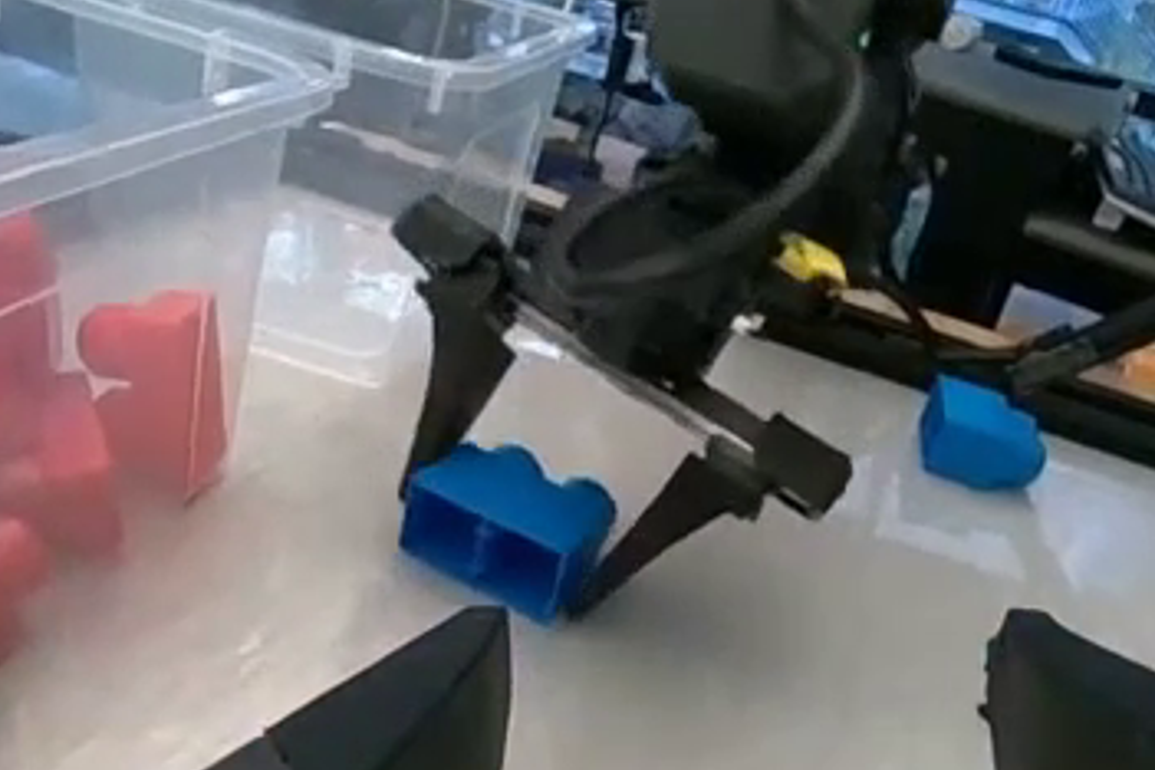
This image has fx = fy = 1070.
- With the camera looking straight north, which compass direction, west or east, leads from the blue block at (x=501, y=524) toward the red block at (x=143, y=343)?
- west
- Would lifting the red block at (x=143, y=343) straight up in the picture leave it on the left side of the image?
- yes
